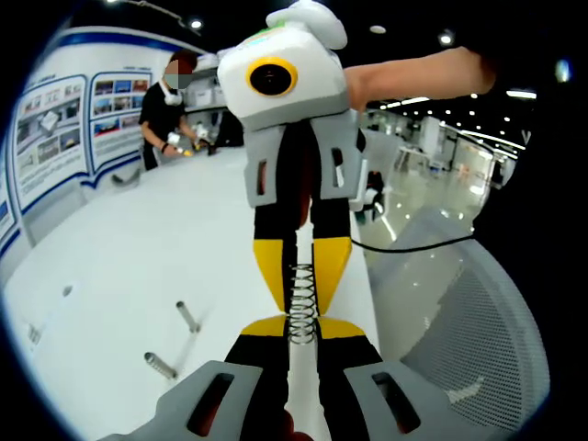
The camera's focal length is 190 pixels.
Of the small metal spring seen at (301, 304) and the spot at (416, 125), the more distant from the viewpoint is the spot at (416, 125).
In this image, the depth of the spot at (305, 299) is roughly 11 cm.
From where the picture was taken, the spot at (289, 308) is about 11 cm away.
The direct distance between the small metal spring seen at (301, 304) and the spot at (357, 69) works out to 23 cm.
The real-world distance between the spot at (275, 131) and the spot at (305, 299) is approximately 11 cm.
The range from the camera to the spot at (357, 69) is 15 cm.
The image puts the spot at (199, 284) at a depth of 28 cm.
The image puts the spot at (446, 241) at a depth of 22 cm.
